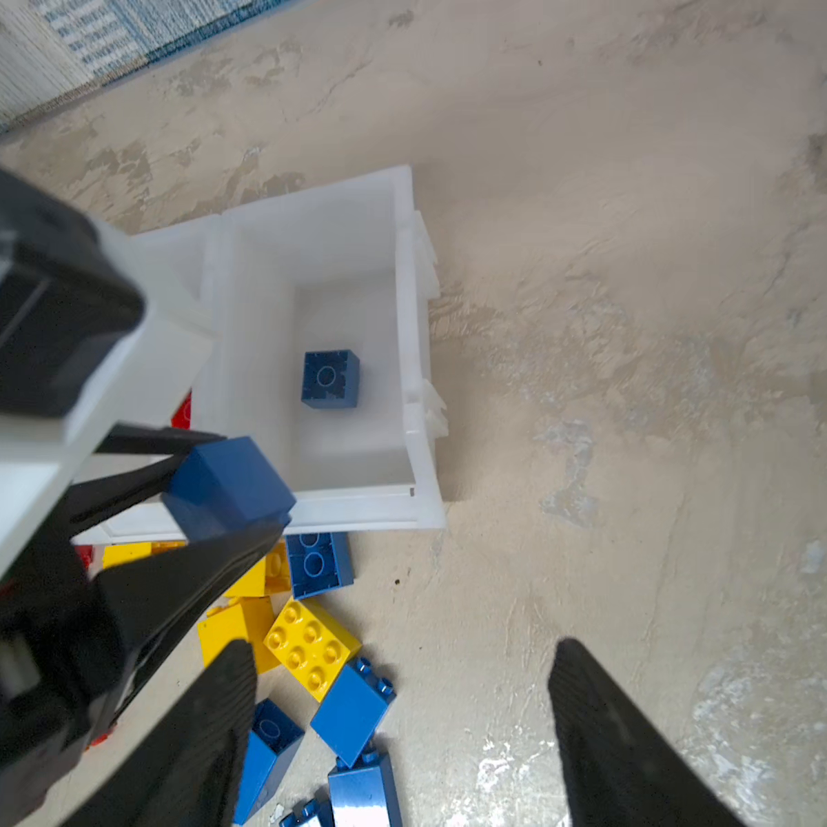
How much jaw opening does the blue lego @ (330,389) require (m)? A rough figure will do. 0.04 metres
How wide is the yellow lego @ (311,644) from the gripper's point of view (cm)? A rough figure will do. My estimate is 5 centimetres.
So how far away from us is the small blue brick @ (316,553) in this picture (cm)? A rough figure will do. Approximately 28 centimetres.
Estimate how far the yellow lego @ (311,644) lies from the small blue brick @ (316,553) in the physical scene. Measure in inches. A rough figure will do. It's about 2 inches.
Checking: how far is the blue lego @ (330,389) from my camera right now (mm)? Looks like 301 millimetres.
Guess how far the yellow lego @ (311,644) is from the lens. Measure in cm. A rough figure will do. The camera is 27 centimetres from the yellow lego @ (311,644).
